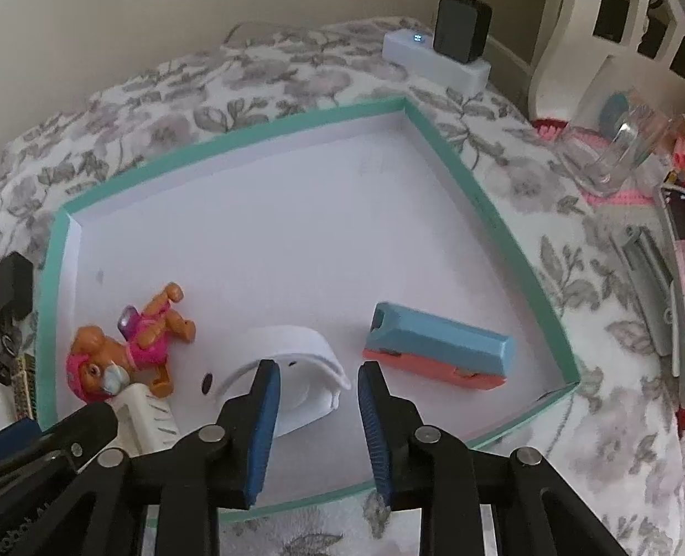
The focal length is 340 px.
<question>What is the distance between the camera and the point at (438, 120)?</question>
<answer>Roughly 27.2 centimeters from the viewpoint.</answer>
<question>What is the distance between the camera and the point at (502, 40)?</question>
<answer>Roughly 35.6 centimeters from the viewpoint.</answer>
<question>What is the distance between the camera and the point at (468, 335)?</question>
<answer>Roughly 13.7 centimeters from the viewpoint.</answer>
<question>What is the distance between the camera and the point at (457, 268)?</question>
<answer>Roughly 20.0 centimeters from the viewpoint.</answer>
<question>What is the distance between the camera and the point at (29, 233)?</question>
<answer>Roughly 22.6 centimeters from the viewpoint.</answer>
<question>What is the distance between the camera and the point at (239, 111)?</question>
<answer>Roughly 28.3 centimeters from the viewpoint.</answer>
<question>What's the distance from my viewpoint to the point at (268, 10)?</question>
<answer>37.1 centimeters or so.</answer>
